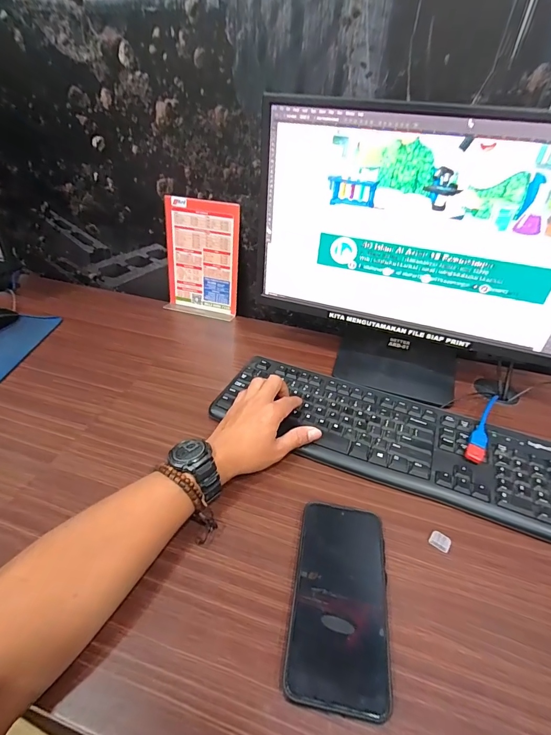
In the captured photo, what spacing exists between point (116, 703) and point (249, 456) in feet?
0.71

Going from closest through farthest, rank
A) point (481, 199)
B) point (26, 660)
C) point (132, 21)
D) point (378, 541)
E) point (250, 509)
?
point (26, 660) < point (378, 541) < point (250, 509) < point (481, 199) < point (132, 21)

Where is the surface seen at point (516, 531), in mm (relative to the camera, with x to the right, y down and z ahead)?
(254, 173, 376)

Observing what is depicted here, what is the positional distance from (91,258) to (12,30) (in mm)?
376

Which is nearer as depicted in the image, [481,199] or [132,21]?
[481,199]

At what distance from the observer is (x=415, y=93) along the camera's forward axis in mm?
486

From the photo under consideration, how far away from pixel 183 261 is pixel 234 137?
9.55 inches

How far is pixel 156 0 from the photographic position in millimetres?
514

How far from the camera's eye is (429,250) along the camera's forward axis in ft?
1.59

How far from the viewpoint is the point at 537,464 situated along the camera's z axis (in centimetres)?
42.8

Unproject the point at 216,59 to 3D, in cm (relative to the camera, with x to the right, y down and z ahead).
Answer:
(-8.8, -46.0, 53.2)

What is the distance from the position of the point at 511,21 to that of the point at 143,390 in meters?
0.67

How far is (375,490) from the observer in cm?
40.7

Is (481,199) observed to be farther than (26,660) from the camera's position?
Yes

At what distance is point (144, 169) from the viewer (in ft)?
2.15

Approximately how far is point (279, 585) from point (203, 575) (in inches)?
2.82

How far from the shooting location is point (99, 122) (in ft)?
2.09

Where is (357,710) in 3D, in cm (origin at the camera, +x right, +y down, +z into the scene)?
(5.8, 24.1, 25.1)

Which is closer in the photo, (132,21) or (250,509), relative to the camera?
(250,509)

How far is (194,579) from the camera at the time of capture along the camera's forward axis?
328 mm

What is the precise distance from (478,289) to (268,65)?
441mm

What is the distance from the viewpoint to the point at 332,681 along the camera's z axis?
26.5 cm

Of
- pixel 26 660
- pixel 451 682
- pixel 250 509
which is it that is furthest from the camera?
pixel 250 509
